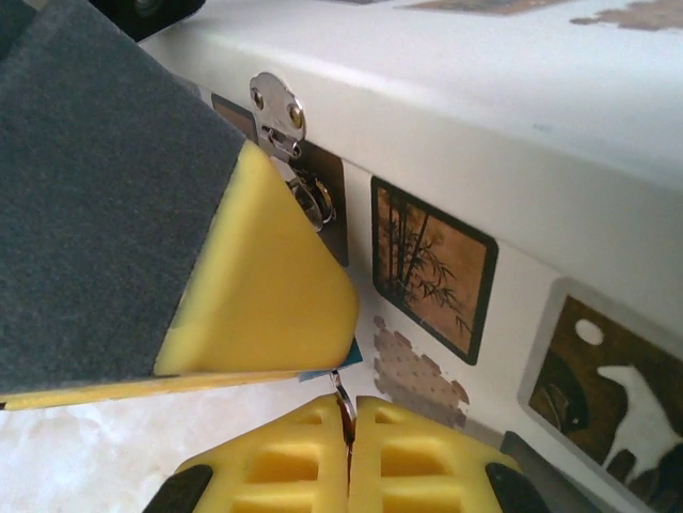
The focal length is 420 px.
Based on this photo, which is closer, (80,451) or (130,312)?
(130,312)

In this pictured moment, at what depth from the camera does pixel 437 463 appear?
2.74 inches

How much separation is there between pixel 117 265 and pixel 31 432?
192mm

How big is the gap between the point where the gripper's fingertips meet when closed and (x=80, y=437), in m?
0.148

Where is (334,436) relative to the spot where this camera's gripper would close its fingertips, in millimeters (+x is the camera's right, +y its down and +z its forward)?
(-2, -5, -21)

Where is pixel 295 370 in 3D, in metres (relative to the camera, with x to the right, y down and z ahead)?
(-0.008, 0.018, 0.069)

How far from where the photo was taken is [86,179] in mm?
50

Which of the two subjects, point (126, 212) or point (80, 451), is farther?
point (80, 451)

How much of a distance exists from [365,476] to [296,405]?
0.113 m

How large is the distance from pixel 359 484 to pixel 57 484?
169mm

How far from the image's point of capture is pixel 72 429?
0.183 metres

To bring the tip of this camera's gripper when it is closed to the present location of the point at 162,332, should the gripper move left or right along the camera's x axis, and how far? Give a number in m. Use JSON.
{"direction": "left", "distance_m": 0.022}

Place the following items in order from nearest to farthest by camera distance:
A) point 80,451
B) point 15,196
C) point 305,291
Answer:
point 15,196 → point 305,291 → point 80,451

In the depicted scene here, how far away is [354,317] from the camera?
83 mm

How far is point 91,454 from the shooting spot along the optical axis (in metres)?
0.173

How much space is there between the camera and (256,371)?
0.060 m

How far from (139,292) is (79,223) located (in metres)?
0.010

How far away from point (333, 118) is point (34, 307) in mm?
49

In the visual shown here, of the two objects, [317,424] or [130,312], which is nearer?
[130,312]

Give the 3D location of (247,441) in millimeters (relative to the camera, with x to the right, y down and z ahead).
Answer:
(-16, 31, 71)

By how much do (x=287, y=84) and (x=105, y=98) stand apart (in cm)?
3.1

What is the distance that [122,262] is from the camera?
0.049 meters

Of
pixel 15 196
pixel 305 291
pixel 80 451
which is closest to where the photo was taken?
pixel 15 196

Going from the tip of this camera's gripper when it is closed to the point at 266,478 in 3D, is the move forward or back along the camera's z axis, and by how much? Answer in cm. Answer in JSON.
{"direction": "back", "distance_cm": 2.1}

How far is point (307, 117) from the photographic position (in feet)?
0.243

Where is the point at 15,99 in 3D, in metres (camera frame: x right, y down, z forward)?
(-0.038, -0.019, 0.048)

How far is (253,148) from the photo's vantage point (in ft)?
0.198
